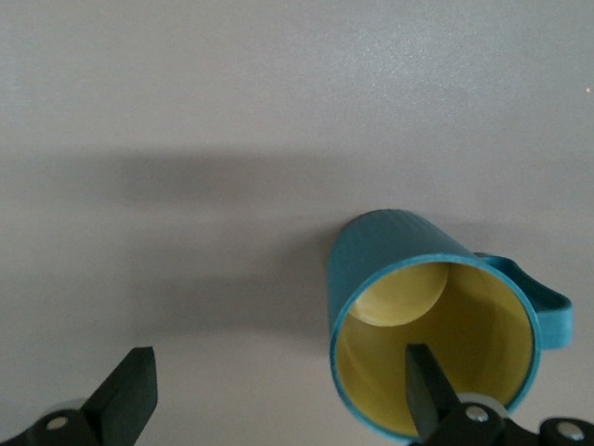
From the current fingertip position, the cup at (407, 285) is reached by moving 69 mm right, 0 mm up and 82 mm forward.
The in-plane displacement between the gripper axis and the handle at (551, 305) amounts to 111 mm right and 14 mm up.
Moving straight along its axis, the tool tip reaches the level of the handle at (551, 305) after 10 mm.
